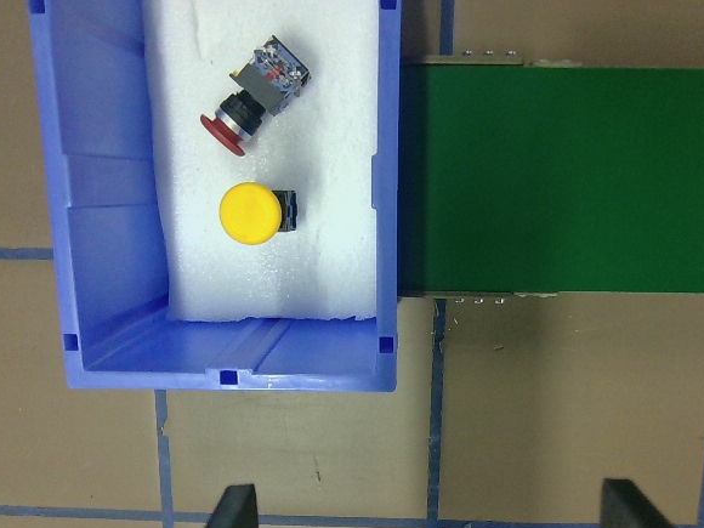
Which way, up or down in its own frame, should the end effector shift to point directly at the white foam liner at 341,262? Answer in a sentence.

In the gripper's frame, pointing straight at the white foam liner at 341,262 requires the gripper to move up.

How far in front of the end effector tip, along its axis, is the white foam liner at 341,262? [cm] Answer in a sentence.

The forward offset of the white foam liner at 341,262 from the gripper's fingertips along the gripper's pointing direction is 27.6 centimeters.

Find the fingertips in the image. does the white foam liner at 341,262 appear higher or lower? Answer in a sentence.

In the image, the white foam liner at 341,262 appears higher than the fingertips.

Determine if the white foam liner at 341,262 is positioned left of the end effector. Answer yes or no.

yes

